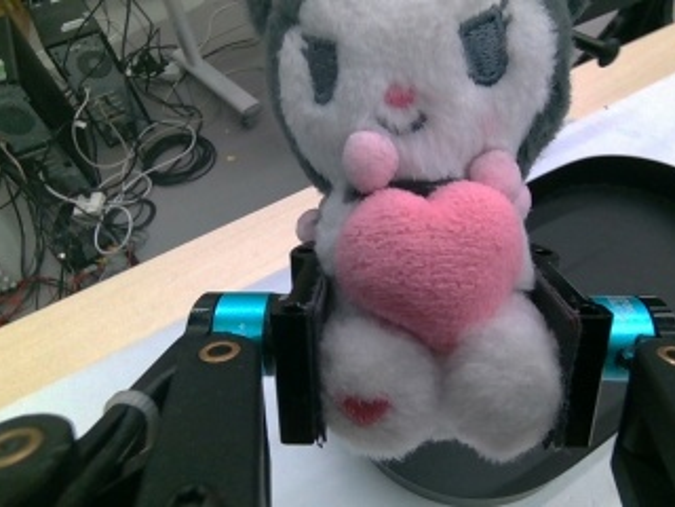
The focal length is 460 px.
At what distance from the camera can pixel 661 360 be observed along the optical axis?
0.066 m

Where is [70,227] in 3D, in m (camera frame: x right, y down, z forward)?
(-0.725, -0.072, 1.309)

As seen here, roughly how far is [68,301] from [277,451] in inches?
8.61

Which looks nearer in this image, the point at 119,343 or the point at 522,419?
the point at 522,419

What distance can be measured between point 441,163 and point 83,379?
305mm

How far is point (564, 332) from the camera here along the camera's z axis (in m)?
0.075

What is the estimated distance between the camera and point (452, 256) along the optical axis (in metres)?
0.068

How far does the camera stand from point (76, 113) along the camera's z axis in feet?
4.595

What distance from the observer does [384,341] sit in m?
0.075

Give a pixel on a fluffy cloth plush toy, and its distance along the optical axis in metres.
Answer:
(425, 263), 0.068 metres

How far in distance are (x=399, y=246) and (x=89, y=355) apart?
1.093 feet

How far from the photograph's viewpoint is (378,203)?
73 millimetres

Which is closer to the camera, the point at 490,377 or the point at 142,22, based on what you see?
the point at 490,377

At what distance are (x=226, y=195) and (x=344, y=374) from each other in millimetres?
1332

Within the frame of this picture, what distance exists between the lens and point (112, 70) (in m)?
1.379

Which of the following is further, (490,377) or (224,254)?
(224,254)

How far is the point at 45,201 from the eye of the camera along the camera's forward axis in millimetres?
1341

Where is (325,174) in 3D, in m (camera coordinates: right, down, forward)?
(-0.002, -0.015, 0.088)
